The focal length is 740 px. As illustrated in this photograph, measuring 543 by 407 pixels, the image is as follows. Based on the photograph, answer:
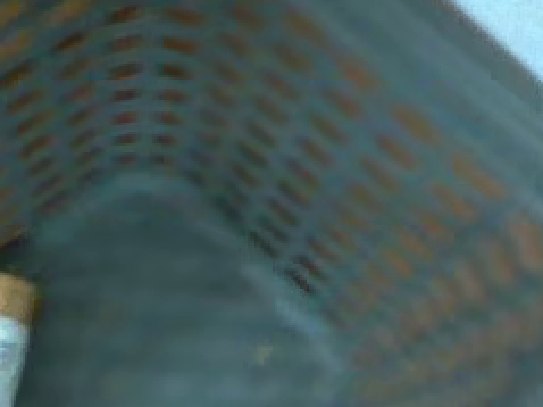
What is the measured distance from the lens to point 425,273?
1.293ft

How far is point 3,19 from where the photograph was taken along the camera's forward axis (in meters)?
0.335

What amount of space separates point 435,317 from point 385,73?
0.136m

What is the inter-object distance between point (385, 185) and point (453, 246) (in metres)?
0.044

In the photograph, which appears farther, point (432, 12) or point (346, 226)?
point (346, 226)

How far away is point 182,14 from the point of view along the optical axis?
0.401 metres

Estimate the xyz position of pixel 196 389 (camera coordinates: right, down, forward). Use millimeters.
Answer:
(-50, 121, 478)

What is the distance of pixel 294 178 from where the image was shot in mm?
438

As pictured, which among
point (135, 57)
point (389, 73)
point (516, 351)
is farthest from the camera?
point (135, 57)

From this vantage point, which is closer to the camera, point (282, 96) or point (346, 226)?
point (282, 96)

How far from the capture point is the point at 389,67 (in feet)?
1.083

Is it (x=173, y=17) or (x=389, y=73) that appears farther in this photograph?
(x=173, y=17)

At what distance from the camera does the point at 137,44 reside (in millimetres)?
415

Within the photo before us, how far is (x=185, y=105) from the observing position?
463mm

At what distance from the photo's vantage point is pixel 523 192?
313 mm

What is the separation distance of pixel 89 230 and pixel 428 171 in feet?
0.850

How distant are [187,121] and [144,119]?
0.093ft

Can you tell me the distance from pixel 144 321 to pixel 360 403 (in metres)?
0.148

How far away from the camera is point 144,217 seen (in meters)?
0.524

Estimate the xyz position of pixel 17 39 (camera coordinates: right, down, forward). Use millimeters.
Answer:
(-126, -81, 351)

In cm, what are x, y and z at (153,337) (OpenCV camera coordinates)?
(-8.0, 8.9, 48.8)

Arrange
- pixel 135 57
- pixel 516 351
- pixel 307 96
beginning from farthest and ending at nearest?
pixel 135 57, pixel 307 96, pixel 516 351

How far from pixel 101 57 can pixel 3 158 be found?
0.265 feet
